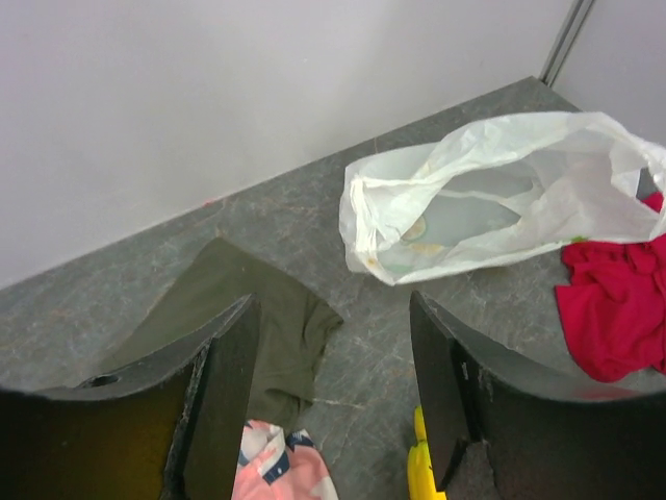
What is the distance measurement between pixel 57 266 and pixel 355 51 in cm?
56.4

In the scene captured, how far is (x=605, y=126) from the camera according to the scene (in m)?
0.44

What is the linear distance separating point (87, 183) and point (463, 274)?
21.85 inches

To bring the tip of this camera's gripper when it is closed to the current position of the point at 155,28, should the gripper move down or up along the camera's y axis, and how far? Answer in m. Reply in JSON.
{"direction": "up", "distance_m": 0.273}

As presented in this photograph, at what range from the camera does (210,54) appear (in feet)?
1.69

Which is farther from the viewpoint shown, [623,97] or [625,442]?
[623,97]

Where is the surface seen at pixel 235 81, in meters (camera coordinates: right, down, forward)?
(-0.142, -0.233, 0.559)

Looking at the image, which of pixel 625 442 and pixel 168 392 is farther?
pixel 168 392

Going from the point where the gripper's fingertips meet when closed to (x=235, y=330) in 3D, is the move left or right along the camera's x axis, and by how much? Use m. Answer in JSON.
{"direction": "left", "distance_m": 0.026}

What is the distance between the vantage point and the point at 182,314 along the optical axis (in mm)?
532

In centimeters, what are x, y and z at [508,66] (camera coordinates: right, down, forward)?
(35.0, -38.1, 83.4)

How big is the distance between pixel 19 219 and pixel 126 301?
175 mm

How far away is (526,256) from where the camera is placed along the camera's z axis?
0.47 m

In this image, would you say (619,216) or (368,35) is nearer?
(619,216)

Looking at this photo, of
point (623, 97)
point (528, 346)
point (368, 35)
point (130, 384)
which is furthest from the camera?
point (623, 97)

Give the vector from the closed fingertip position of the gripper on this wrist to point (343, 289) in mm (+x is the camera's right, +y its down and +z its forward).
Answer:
(9, 37, 454)

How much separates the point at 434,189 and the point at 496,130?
0.11m

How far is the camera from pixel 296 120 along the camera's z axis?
0.66 metres

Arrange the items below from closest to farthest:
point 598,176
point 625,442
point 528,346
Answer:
point 625,442, point 598,176, point 528,346

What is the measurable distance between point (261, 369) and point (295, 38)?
438 millimetres

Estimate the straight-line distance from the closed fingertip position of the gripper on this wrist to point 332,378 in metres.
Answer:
0.41

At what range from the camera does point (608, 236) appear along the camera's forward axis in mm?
457

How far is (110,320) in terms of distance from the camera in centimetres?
57.3

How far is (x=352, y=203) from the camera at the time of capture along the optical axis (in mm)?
438

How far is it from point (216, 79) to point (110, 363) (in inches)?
15.47

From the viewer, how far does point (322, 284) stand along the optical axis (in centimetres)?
60.6

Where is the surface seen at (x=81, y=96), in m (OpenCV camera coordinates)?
(-0.302, -0.182, 0.474)
